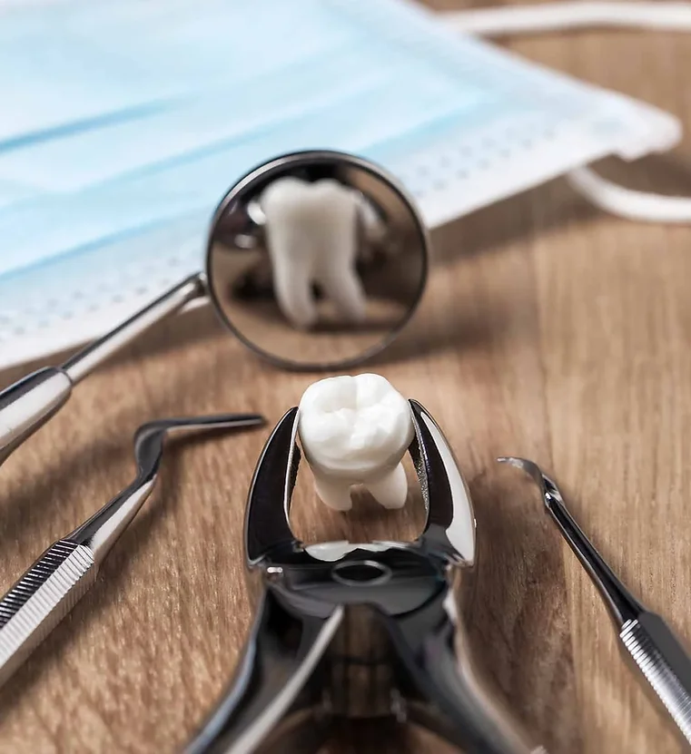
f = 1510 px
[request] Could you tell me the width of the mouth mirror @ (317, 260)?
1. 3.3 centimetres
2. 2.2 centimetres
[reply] 2
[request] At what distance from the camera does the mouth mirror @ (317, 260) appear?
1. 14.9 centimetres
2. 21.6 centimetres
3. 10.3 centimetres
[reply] 1
